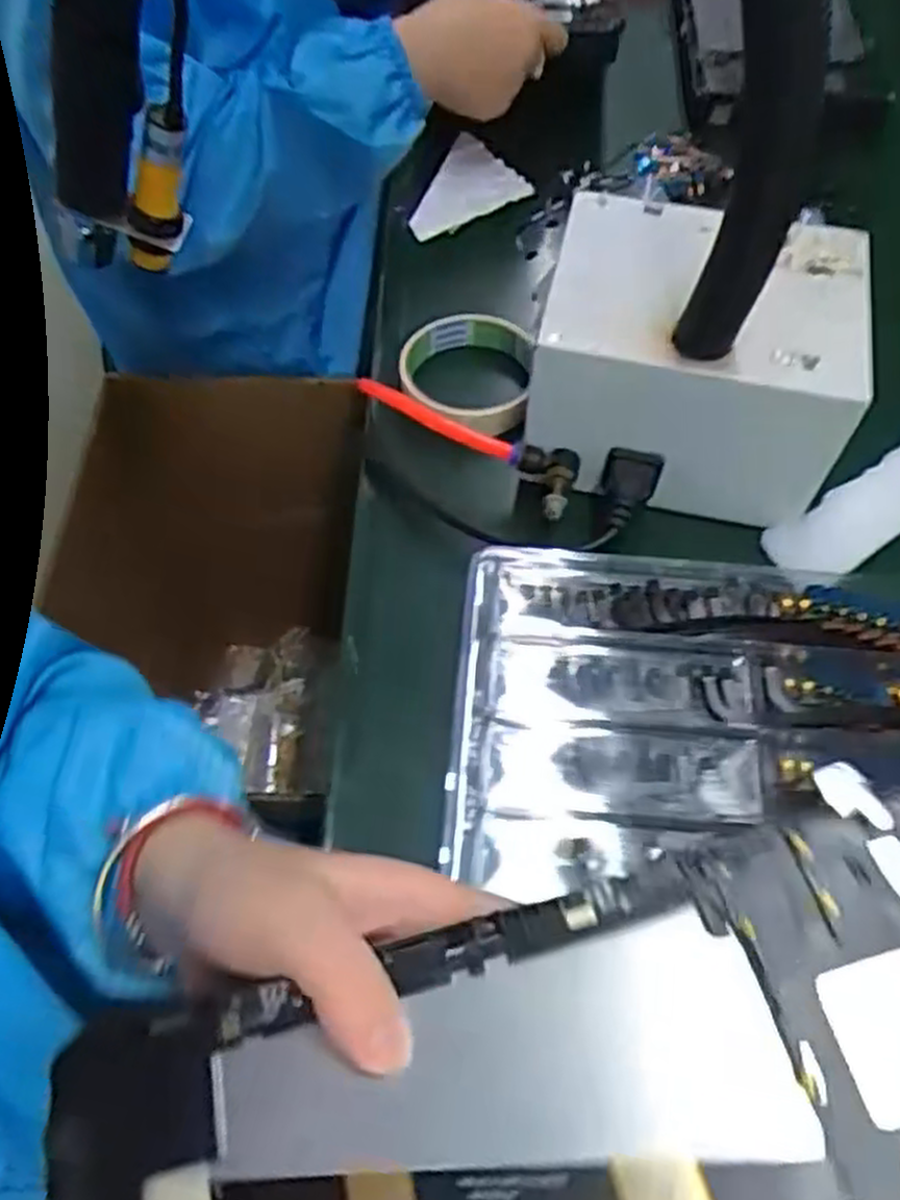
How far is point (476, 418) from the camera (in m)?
0.503
